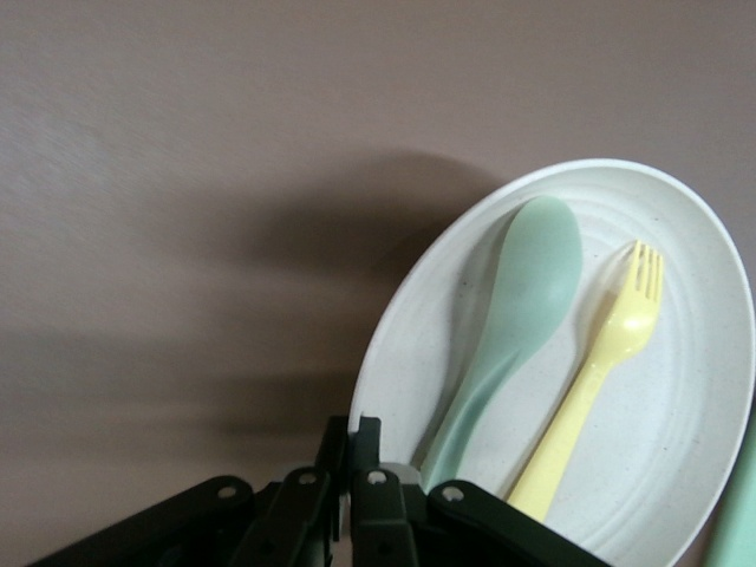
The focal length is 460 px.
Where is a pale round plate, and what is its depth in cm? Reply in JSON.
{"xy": [655, 454], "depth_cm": 23.0}
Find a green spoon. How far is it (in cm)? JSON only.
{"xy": [539, 268], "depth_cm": 18.6}
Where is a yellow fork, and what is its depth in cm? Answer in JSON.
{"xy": [626, 331], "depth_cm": 20.9}
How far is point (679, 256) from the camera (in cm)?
20.7
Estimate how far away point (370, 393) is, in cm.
17.9
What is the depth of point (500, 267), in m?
0.192
